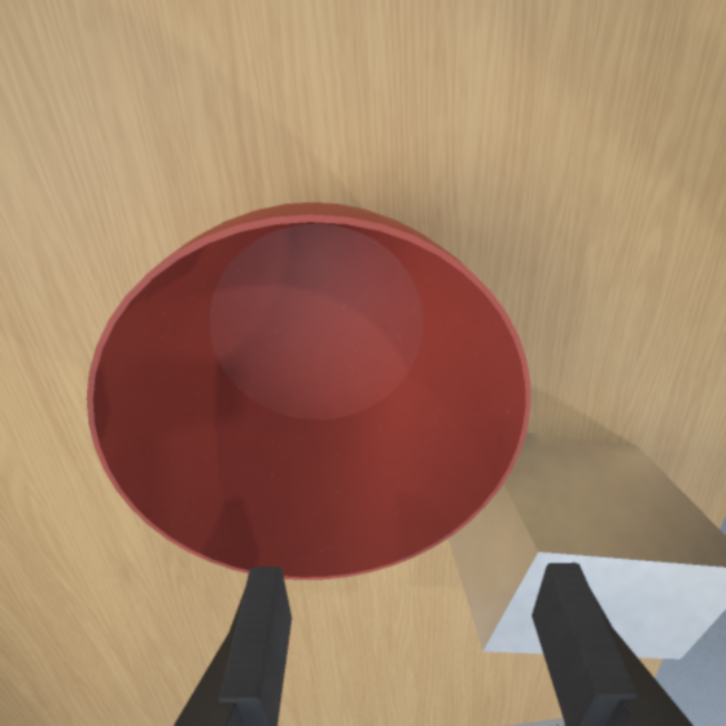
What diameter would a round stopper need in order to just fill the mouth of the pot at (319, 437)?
Roughly 15 centimetres.
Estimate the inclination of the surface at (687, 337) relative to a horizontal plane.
Roughly 0°.
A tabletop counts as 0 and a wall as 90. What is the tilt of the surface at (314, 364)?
Roughly 0°.
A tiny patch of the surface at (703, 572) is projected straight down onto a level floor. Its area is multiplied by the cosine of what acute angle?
Roughly 2°.
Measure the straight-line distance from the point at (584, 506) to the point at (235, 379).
Roughly 20 centimetres.
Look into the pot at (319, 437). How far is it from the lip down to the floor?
Roughly 9 centimetres.
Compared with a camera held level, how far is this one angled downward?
Roughly 61°.
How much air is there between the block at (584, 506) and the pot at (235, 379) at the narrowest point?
Roughly 4 centimetres.
